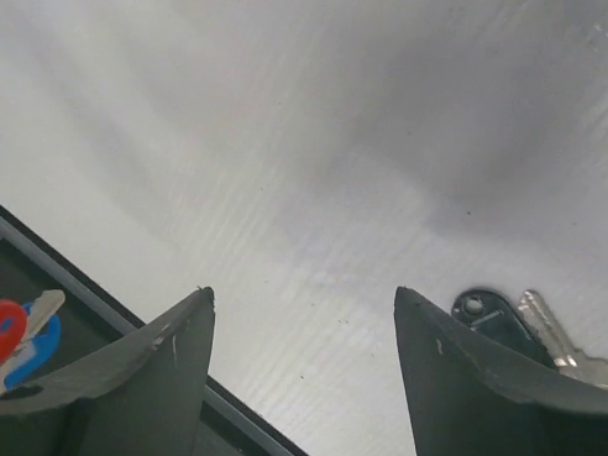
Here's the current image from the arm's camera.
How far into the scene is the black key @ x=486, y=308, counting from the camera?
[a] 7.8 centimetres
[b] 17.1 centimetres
[b]
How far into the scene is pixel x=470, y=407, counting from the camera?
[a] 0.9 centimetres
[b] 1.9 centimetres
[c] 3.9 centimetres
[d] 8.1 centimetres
[d]
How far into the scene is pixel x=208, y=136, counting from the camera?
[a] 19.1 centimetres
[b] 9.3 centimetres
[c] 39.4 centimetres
[a]
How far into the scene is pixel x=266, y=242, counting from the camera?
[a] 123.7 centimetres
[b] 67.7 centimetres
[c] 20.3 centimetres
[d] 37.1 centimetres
[c]
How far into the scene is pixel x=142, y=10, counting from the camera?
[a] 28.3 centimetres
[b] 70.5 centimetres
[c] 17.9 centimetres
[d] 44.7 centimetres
[c]
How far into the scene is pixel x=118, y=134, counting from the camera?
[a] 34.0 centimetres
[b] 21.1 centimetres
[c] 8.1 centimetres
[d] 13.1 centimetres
[b]
